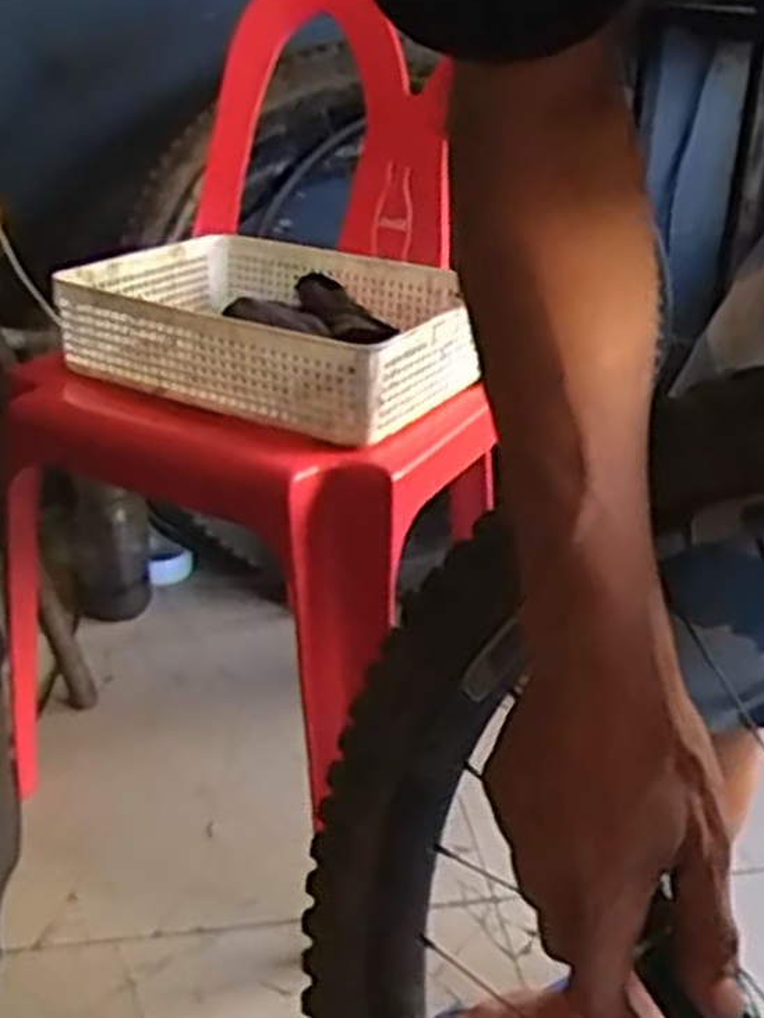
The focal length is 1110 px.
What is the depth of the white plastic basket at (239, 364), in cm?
97.7
